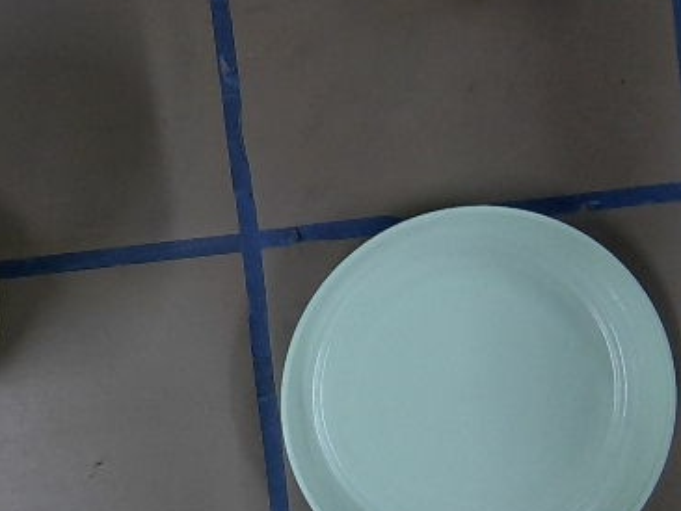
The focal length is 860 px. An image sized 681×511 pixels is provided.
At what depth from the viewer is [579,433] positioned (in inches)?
18.32

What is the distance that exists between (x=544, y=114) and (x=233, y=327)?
0.655ft

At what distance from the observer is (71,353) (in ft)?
1.48

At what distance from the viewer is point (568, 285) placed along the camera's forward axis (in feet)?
1.50

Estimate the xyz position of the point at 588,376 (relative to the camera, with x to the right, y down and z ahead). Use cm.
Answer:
(13.0, 6.4, 46.4)

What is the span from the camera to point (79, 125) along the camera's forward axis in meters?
0.45

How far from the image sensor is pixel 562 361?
18.23 inches

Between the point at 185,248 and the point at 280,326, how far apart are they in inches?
2.58

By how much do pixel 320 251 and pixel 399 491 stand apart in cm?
13.4

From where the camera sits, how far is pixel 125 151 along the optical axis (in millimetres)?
448

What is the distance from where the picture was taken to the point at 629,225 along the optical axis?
470mm

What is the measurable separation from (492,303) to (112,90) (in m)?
0.23

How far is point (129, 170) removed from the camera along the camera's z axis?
1.471 feet

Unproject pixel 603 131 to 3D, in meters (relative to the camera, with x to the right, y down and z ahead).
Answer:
(0.138, -0.066, 0.466)

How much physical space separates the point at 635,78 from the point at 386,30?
0.439 feet

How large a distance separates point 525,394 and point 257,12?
0.25 metres

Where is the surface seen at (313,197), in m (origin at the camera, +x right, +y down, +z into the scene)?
(-0.014, -0.031, 0.457)

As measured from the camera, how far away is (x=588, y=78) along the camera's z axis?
0.46 m
